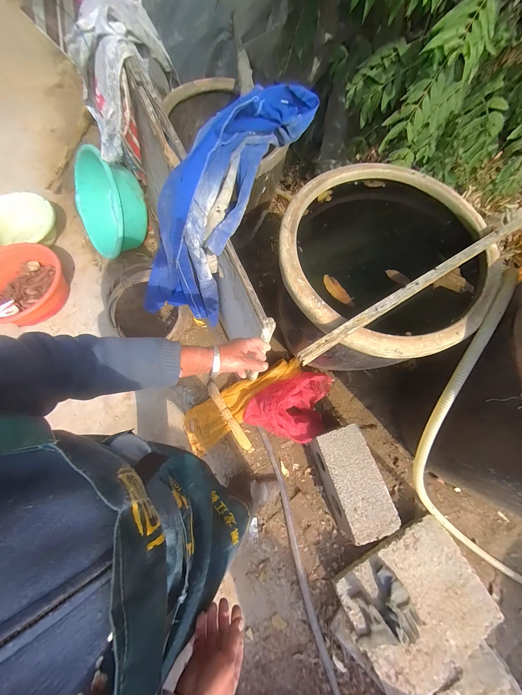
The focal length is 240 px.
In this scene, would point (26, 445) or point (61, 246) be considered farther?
point (61, 246)

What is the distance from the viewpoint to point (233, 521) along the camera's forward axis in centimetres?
58.2

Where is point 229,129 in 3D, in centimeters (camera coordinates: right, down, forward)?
(-7.6, -53.3, 58.1)

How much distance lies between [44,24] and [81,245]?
3.216 feet

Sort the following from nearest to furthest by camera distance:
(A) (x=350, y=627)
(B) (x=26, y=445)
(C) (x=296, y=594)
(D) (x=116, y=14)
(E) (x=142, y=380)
(B) (x=26, y=445), (E) (x=142, y=380), (D) (x=116, y=14), (A) (x=350, y=627), (C) (x=296, y=594)

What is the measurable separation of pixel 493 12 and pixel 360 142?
65.4cm

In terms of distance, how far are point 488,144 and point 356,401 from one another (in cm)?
117.0

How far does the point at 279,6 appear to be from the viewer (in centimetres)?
104.8

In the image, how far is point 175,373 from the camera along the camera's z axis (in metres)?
0.384

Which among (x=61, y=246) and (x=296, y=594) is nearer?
(x=296, y=594)

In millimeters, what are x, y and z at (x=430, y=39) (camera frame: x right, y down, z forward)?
(447, -814, 628)

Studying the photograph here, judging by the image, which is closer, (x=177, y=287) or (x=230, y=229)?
(x=230, y=229)

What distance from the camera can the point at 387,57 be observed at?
0.841 meters

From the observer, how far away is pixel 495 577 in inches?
39.95

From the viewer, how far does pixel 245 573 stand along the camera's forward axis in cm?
101.9

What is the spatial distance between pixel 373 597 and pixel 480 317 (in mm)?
1080

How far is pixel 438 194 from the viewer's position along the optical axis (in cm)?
75.0

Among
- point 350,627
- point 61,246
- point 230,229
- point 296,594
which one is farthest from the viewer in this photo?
point 61,246

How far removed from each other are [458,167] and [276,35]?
1150mm

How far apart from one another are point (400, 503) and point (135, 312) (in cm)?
163.6

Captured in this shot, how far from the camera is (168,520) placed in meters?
0.337

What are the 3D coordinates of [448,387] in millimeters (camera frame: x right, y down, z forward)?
(490, 105, 623)

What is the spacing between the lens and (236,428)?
116.1 centimetres
